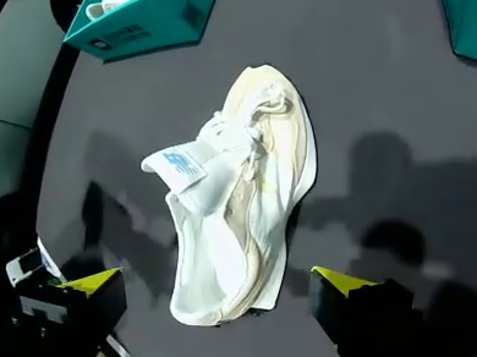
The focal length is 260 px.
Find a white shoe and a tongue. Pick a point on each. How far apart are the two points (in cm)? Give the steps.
White shoe: pixel (237, 180), depth ≈ 21.4 cm
Tongue: pixel (196, 172), depth ≈ 18.9 cm
Offset in the image plane ≈ 3.3 cm
Depth offset = 21.4 − 18.9 = 2.5 cm
Distance = √(offset in the image plane² + depth offset²) = √(3.3² + 2.5²) = 4.1 cm
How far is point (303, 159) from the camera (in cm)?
25.7
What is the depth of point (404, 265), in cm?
20.3
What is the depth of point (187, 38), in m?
0.413
